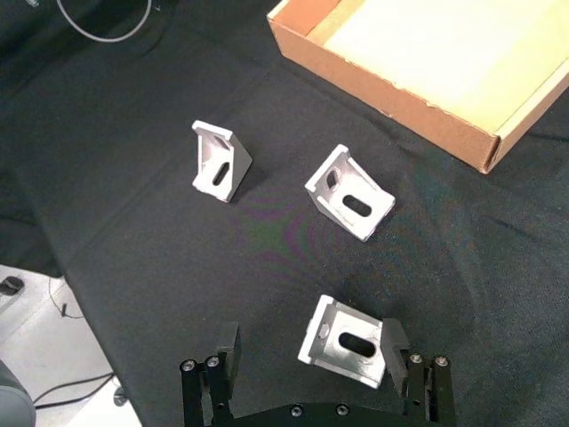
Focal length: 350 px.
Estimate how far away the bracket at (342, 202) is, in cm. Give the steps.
Real size ≈ 3.6 cm
Edges: (330, 218), (366, 174)
Size in pixels = sqrt((366 - 330)^2 + (218 - 174)^2) = 57 px
Depth = focal length * real size / size in pixels = 350 * 3.6 / 57 = 22.1 cm
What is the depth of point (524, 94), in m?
0.232
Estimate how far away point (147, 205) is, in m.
0.293
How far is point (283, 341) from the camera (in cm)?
22.2
